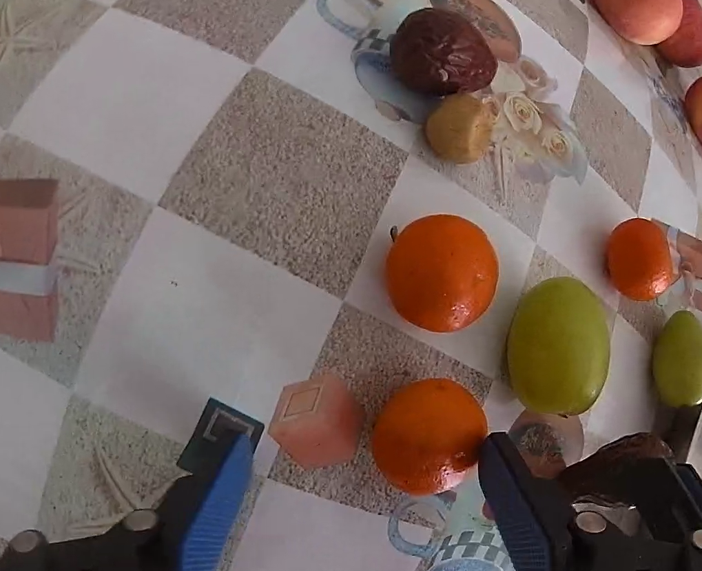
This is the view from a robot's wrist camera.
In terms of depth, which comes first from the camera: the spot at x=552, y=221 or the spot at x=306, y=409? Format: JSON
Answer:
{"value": "spot at x=306, y=409"}
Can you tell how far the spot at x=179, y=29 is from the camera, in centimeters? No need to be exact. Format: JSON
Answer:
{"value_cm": 12}
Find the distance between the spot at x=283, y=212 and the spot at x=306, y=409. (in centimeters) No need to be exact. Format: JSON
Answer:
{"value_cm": 6}
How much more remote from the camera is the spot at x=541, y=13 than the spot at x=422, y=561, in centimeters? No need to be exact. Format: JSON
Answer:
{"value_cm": 6}
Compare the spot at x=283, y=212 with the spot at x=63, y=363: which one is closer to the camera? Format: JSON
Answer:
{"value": "spot at x=63, y=363"}
